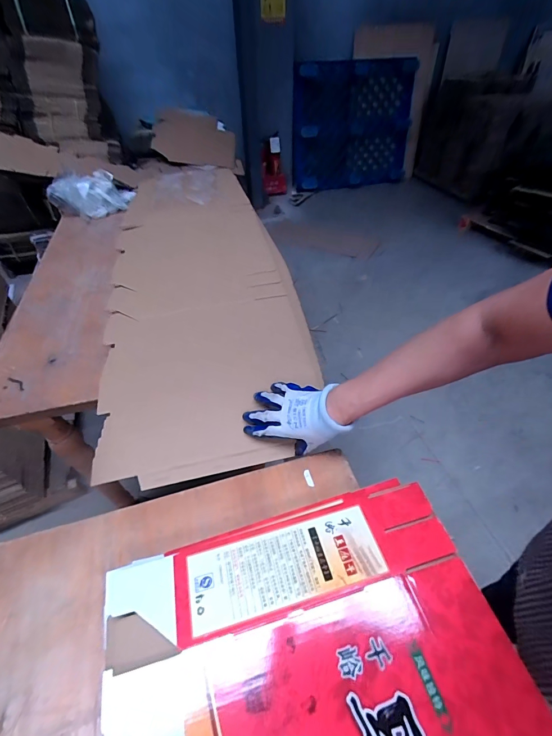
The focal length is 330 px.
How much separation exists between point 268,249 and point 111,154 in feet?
5.417

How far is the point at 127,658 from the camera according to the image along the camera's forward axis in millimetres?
354

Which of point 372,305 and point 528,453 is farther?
point 372,305

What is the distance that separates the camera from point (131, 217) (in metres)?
1.019

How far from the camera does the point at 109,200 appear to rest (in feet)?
3.904

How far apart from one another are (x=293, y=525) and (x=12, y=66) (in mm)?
2356

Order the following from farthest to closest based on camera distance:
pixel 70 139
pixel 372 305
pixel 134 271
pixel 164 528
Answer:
pixel 372 305 → pixel 70 139 → pixel 134 271 → pixel 164 528

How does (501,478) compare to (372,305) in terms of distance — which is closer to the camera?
(501,478)

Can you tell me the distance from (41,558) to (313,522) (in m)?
0.373

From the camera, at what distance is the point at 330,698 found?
1.091ft

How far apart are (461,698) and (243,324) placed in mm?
648

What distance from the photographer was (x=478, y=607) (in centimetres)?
38.0

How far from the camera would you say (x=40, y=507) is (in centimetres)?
120.9

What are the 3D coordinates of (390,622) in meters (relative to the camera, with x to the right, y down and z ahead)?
(0.127, 0.281, 0.367)

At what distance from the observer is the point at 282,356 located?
70.9 centimetres

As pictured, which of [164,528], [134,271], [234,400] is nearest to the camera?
[164,528]

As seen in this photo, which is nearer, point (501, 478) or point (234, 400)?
point (234, 400)

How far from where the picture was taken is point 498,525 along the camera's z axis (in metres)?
1.185

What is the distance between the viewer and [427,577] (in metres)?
0.396

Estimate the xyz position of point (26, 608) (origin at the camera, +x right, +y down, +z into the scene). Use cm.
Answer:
(-31.3, 30.3, 41.9)

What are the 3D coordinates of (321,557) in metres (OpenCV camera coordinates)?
(0.057, 0.236, 0.416)

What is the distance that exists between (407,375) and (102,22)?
266.2cm

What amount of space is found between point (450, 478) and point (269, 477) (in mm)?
1097
